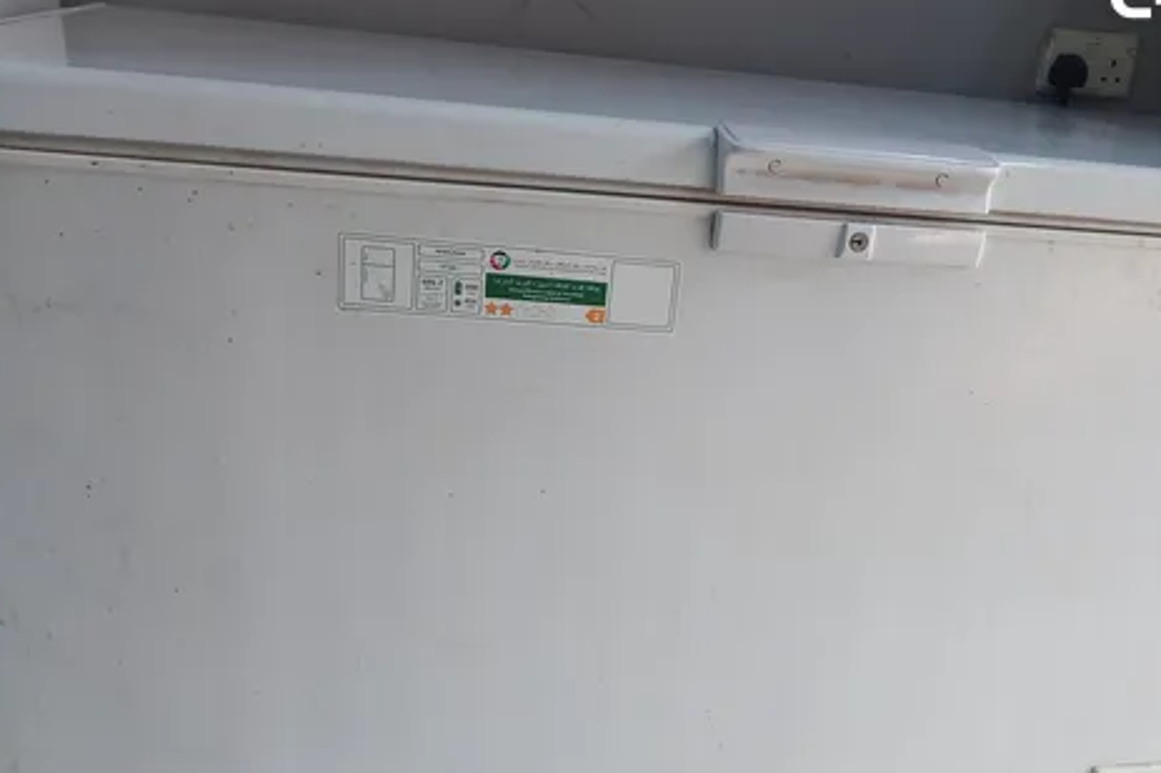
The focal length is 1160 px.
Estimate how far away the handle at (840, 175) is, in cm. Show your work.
Endpoints: (716, 157), (995, 182)
Real size ≈ 21.9 cm
Apparent size = √((995 - 716)² + (182 - 157)²) = 280 px
Distance = focal length · real size / apparent size = 1160 · 21.9 / 280 = 90.7 cm
